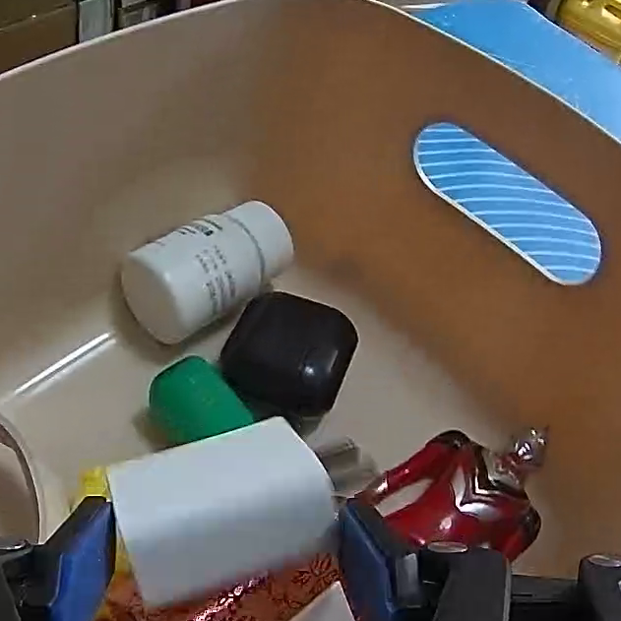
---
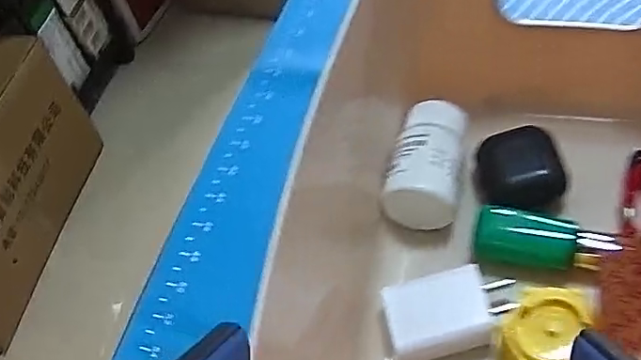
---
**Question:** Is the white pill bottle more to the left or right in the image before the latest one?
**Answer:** left

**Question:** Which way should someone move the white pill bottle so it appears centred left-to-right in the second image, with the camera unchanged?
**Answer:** left

